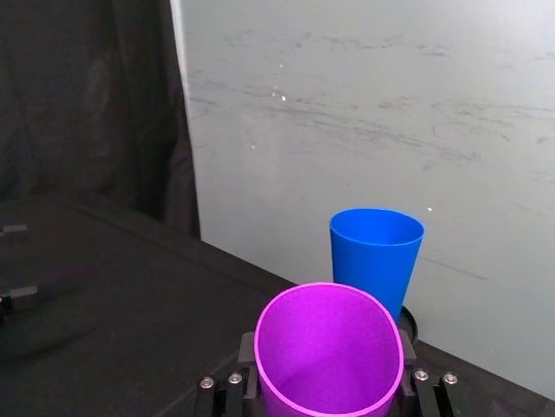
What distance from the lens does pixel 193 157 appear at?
1.06 m

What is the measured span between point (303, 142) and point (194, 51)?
36.3 cm

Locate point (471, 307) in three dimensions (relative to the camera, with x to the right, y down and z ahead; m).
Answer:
(0.325, 0.166, 0.660)

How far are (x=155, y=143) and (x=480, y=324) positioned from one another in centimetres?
77.6

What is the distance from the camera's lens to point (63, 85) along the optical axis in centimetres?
79.2

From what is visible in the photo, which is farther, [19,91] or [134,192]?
[134,192]

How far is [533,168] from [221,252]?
0.45m

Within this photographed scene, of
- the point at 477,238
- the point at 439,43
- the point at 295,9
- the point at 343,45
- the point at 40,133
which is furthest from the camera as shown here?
the point at 40,133

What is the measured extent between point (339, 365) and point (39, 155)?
80.7 cm

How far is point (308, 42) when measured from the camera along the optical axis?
2.390 feet

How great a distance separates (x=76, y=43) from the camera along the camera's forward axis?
78.8 cm

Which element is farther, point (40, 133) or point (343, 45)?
point (40, 133)

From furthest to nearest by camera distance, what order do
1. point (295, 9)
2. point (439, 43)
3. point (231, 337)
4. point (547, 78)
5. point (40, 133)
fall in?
point (40, 133)
point (295, 9)
point (439, 43)
point (547, 78)
point (231, 337)

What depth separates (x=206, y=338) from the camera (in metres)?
0.43

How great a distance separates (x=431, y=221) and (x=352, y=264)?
45.7 cm

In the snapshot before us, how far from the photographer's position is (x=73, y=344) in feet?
1.36

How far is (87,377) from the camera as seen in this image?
375 mm

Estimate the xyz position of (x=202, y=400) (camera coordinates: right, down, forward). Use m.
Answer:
(-0.025, 0.064, 0.135)

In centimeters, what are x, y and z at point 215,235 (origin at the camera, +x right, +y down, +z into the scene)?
(-16.5, 7.3, 110.2)

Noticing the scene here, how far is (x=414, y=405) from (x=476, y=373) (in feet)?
0.99

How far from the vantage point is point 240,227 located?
3.339 ft

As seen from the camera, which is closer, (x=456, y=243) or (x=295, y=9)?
(x=456, y=243)

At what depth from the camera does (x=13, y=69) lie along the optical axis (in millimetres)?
738
